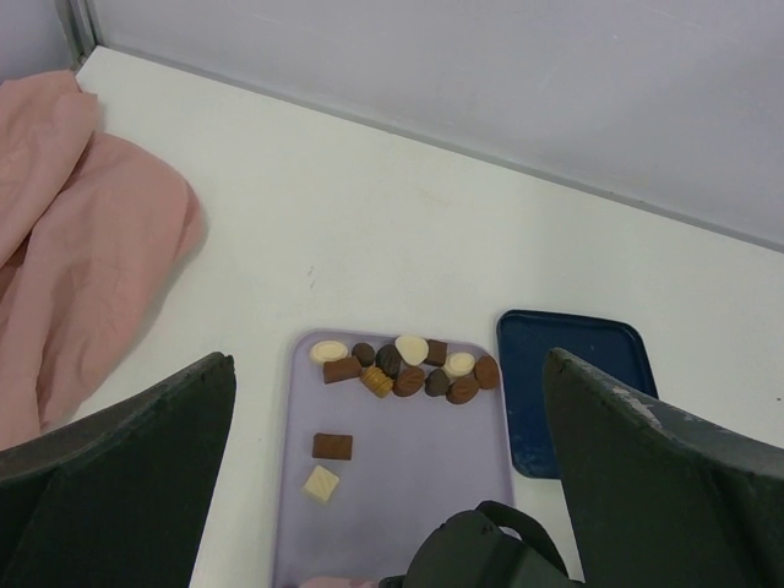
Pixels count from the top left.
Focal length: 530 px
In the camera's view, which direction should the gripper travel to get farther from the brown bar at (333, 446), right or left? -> Right.
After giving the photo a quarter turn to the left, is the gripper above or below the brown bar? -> Above.
